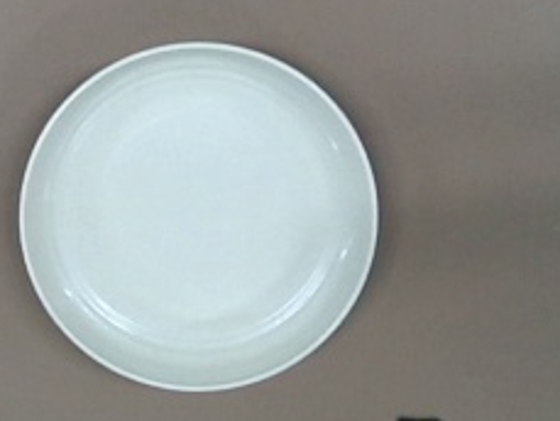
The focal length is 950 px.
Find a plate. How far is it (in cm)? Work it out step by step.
Pixel: (199, 187)
Endpoints: (20, 217), (375, 217)
Span in pixels = 375 - 20 = 355 px
Physical span: about 19.7 cm
Distance = focal length * physical span / span in pixels = 950 * 19.7 / 355 = 52.7 cm
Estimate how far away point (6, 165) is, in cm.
54.3
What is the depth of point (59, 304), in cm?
53.7
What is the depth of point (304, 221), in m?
0.54
